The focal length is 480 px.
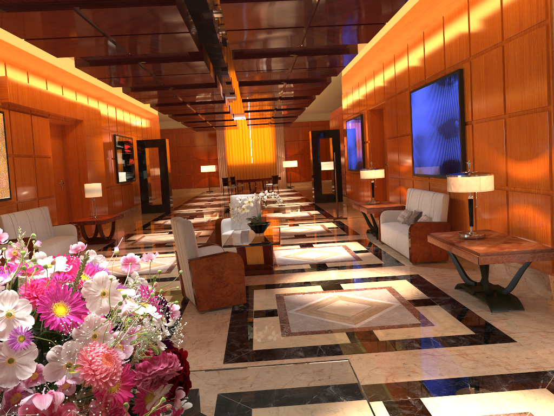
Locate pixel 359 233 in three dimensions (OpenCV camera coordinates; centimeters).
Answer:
(164, 88, 954)

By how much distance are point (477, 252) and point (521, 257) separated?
1.20 feet

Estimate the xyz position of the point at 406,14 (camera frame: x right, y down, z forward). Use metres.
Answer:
(2.28, -3.07, 8.47)

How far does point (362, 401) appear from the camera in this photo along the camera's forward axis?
1.50 m

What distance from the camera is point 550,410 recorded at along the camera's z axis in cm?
274

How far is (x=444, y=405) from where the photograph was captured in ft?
9.41

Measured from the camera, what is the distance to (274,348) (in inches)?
153

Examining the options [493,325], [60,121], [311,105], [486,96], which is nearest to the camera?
[493,325]

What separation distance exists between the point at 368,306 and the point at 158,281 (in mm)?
2978

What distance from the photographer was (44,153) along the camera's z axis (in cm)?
944

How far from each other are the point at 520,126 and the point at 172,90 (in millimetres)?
8013

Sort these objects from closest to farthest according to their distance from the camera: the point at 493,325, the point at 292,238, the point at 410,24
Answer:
the point at 493,325, the point at 410,24, the point at 292,238

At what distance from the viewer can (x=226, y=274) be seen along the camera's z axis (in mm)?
4946

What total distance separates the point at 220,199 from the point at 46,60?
474 inches

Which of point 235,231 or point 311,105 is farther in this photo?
point 311,105

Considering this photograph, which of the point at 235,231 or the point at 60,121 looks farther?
the point at 60,121

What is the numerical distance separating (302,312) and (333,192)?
40.0ft

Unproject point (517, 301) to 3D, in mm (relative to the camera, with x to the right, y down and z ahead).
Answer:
(2268, 1061, 4521)

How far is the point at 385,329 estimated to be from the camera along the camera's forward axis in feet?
13.7

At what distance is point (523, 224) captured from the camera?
16.6 feet

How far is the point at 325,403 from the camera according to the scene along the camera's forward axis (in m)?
1.50

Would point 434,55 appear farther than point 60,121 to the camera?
No

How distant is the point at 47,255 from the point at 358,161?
7955mm
